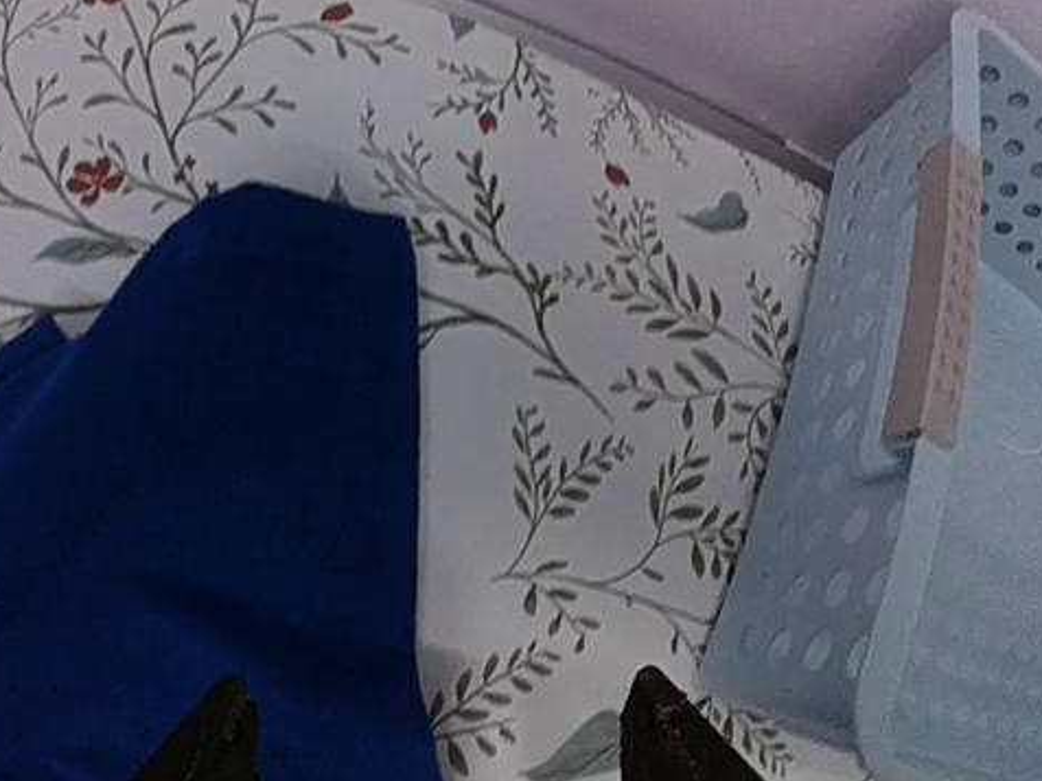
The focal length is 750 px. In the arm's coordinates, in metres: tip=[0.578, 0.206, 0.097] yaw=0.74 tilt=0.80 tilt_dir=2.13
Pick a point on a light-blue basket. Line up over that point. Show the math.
Light-blue basket: pixel (957, 631)
Going straight down, the gripper lands at: (376, 654)
Gap right in the picture ≈ 0.198 m
Gap up in the picture ≈ -0.019 m (as if seen from straight overhead; perspective puts the point's pixel above the landing spot)
Picture right, in the arm's axes = (cos(yaw), sin(yaw)) = (cos(0.74), sin(0.74)) = (0.738, 0.674)
Picture up, in the arm's axes = (-sin(yaw), cos(yaw)) = (-0.674, 0.738)
Move = gap right × picture right + gap up × picture up = 0.198 × (0.738, 0.674) + (-0.019) × (-0.674, 0.738) = (0.159, 0.119) m
New position = tip + move = (0.578, 0.206) + (0.159, 0.119) = (0.737, 0.325) m
Length of the move = √(0.159² + 0.119²) = 0.199 m
Lined up to begin with (within 0.02 m)? 0.199 ≥ 0.02, so no
